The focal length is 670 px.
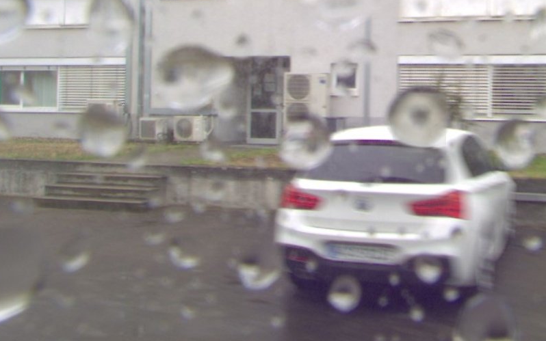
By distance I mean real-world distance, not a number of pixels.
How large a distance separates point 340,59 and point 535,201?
298 inches

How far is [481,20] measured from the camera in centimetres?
1455

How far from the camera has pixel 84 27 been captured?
18.6 m

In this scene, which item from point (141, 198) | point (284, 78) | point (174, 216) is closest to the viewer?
point (174, 216)

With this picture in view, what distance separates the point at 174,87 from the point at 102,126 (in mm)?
2059

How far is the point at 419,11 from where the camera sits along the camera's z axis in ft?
50.1

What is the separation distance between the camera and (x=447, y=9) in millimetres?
14984

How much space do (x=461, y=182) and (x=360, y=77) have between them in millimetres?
10642

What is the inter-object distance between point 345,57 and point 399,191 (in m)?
11.1

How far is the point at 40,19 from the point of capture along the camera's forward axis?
19.3m

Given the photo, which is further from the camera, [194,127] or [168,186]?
[194,127]

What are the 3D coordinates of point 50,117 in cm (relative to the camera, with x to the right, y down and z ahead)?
(-594, -144, 1917)

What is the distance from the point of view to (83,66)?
740 inches

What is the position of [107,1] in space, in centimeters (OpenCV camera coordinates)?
(-438, -438, 1850)

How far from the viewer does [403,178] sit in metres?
5.15

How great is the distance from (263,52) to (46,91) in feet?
22.2

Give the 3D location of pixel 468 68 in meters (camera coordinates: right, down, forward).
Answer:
(4.47, -2.23, 14.83)

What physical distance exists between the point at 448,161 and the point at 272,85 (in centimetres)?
1345

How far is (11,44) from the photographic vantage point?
19.5m

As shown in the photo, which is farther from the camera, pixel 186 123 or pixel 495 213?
pixel 186 123

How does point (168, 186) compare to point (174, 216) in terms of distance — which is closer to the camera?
point (174, 216)

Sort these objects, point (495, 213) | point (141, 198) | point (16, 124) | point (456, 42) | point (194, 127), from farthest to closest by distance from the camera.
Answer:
1. point (16, 124)
2. point (194, 127)
3. point (456, 42)
4. point (141, 198)
5. point (495, 213)

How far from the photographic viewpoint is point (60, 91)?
19.1 meters
